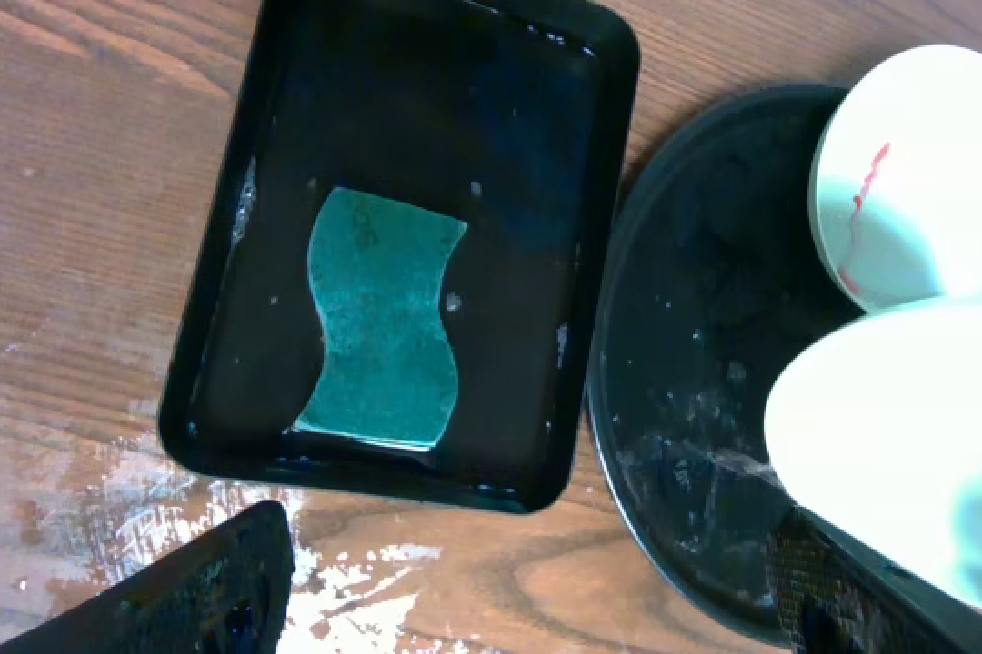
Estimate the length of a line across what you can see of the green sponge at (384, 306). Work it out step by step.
Physical span: about 12.6 cm
Edge pixels: (374, 443), (392, 200)
Span in pixels = sqrt((392 - 374)^2 + (443 - 200)^2) = 244 px
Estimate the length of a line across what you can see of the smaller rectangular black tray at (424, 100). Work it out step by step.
Physical span: about 19.6 cm
Edge pixels: (213, 208), (600, 272)
Span in pixels = sqrt((600 - 213)^2 + (272 - 208)^2) = 392 px
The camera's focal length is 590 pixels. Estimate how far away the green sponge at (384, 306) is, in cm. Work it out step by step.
Depth = focal length * physical span / span in pixels = 590 * 12.6 / 244 = 30.5 cm
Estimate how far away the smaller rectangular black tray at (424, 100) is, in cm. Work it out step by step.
Depth = focal length * physical span / span in pixels = 590 * 19.6 / 392 = 29.5 cm
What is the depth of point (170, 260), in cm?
28.3
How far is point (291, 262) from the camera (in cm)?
29.7
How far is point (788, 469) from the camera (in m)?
0.302
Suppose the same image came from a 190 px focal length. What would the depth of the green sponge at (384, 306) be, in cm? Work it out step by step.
Depth = focal length * physical span / span in pixels = 190 * 12.6 / 244 = 9.8 cm
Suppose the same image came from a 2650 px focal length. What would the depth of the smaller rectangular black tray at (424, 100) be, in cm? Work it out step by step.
Depth = focal length * physical span / span in pixels = 2650 * 19.6 / 392 = 132.5 cm
